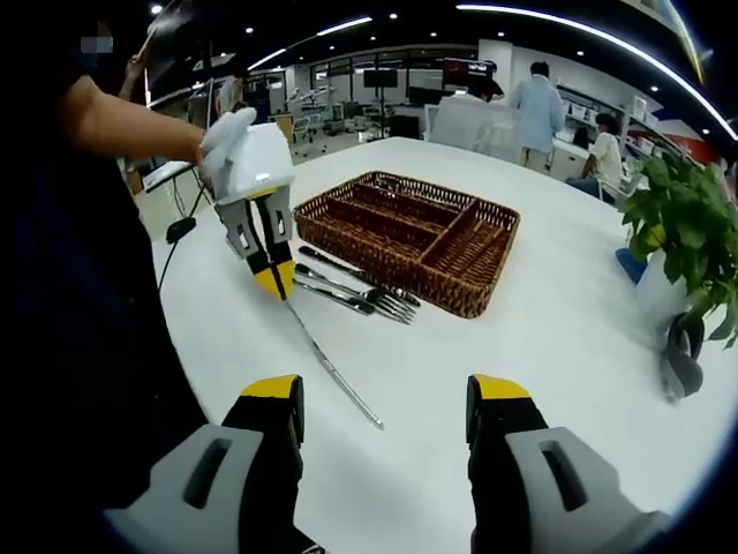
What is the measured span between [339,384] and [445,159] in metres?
0.832

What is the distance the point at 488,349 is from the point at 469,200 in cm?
30.4

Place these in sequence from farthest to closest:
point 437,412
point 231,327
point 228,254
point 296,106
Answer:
point 296,106 → point 228,254 → point 231,327 → point 437,412

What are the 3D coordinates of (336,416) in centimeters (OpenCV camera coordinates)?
(-4.5, 14.5, 20.6)

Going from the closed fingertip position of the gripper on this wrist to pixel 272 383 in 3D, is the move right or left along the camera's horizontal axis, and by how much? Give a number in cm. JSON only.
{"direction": "left", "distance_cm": 5.8}

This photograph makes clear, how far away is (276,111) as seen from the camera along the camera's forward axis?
477.5 cm

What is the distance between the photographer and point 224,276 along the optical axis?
358 mm

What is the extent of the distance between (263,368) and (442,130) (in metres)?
1.199

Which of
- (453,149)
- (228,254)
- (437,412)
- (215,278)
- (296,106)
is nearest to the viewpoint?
(437,412)

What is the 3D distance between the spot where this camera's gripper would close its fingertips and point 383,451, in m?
0.125

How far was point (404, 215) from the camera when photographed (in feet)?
1.554

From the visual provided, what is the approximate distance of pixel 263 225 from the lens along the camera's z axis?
0.240 m

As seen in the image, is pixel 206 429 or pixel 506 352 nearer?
pixel 206 429

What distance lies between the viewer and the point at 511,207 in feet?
1.762

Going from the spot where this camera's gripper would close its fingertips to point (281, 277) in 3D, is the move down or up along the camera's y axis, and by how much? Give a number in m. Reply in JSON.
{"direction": "up", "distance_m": 0.045}

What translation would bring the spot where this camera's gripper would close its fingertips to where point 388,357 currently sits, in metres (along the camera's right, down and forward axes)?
(-0.004, 0.043, 0.131)

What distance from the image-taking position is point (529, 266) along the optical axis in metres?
0.371

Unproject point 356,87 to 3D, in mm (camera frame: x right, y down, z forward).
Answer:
(-586, -4257, 4533)

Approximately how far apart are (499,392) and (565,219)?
64.2 cm

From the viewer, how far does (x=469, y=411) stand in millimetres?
86

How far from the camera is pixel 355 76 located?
4.404m

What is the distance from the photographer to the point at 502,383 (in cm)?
8.9

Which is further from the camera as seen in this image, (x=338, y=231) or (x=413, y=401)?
(x=338, y=231)

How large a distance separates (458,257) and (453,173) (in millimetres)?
439

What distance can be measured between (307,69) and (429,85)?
317.2 cm

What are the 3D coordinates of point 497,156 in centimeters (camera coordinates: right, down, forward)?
(51.6, -50.2, 91.8)

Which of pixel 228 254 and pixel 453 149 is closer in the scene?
pixel 228 254
